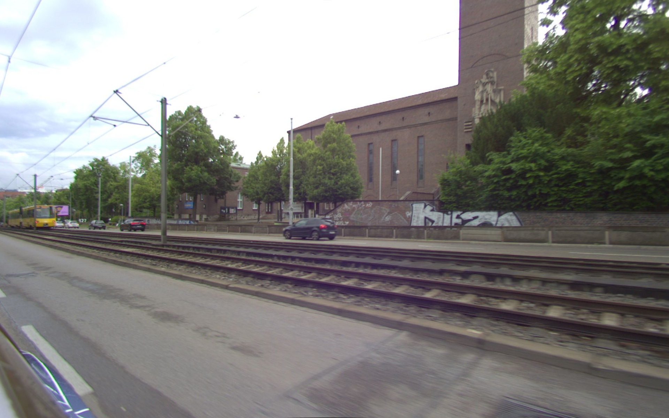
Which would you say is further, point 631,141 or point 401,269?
point 631,141

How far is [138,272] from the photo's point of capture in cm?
1018

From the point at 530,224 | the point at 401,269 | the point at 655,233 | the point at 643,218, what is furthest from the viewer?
the point at 530,224

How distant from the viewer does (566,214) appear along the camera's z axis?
697 inches

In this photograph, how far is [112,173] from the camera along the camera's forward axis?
257 feet

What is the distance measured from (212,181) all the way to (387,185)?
26.2 metres

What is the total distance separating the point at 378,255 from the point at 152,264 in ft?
25.7

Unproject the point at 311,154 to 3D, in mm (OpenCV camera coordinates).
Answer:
(-1961, -5780, 38676)

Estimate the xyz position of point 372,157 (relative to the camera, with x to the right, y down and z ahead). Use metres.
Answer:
(7.07, -7.92, 56.68)

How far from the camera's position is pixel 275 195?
43386 mm

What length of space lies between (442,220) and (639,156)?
976 cm

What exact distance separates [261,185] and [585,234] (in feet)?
119

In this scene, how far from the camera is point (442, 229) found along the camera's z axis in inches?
786

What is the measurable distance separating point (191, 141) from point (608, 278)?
47467 millimetres

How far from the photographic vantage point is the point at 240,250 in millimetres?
15499

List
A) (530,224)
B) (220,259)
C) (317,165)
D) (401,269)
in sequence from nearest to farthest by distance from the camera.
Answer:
1. (401,269)
2. (220,259)
3. (530,224)
4. (317,165)

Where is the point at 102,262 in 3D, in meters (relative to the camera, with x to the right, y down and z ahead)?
(-8.26, 1.93, 12.64)

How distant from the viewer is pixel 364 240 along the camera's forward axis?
938 inches

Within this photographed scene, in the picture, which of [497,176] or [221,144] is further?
[221,144]

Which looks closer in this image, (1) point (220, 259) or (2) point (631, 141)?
(1) point (220, 259)

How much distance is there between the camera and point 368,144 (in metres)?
57.3

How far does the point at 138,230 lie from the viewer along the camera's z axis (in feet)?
142

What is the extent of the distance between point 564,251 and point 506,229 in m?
5.23
